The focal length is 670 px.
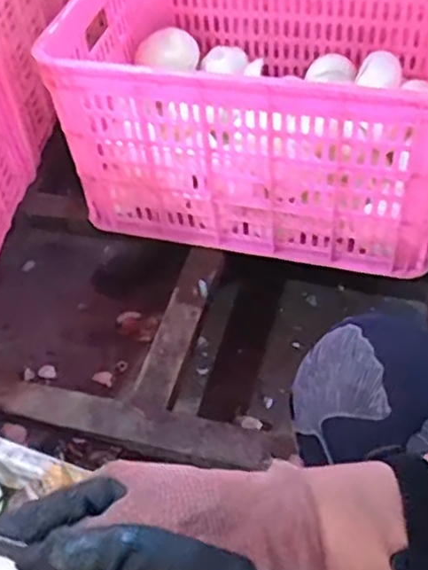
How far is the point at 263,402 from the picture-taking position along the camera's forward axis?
3.098ft

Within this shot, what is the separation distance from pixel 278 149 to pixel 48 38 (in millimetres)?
307

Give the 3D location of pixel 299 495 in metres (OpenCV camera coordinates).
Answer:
(0.041, 0.100, 0.316)

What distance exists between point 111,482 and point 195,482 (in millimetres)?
46

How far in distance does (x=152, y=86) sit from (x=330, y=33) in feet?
1.326

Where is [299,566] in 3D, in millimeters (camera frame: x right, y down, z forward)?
(42, 136, 320)

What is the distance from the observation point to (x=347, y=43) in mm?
1059

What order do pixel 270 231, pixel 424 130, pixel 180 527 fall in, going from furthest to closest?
pixel 270 231 → pixel 424 130 → pixel 180 527

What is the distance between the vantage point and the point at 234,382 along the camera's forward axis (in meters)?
0.999

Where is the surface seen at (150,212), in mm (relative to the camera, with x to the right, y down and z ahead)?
(-92, -104, 962)

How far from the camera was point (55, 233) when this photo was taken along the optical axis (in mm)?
1142

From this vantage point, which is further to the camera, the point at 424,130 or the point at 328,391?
the point at 424,130

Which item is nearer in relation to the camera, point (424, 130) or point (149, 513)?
point (149, 513)

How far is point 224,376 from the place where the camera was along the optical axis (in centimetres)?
99.8

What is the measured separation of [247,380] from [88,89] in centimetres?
47.6

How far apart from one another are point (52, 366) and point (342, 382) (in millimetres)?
672

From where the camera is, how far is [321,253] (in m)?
0.939

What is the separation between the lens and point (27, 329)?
1.076m

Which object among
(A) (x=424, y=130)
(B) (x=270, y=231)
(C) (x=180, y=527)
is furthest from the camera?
(B) (x=270, y=231)

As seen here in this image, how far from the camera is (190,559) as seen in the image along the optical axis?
0.310 m

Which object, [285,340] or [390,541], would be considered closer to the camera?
[390,541]

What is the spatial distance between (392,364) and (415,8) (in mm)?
808

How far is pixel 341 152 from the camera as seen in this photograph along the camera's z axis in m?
0.796
